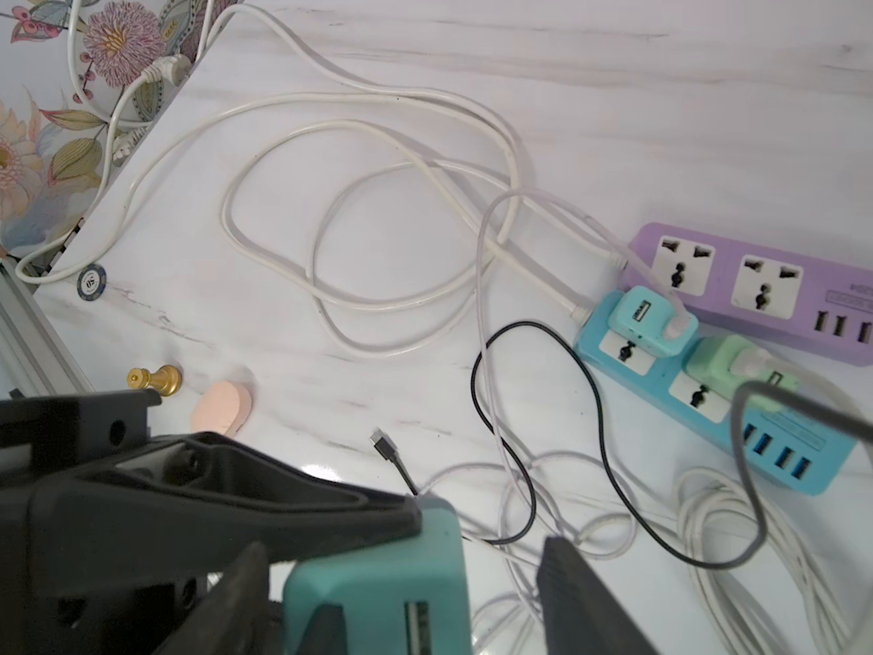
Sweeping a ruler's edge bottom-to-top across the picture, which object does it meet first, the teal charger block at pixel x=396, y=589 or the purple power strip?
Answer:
the teal charger block
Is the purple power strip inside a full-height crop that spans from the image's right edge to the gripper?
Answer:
yes
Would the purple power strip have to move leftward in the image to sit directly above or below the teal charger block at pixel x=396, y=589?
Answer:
yes
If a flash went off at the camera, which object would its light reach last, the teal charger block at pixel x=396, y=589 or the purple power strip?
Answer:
the purple power strip
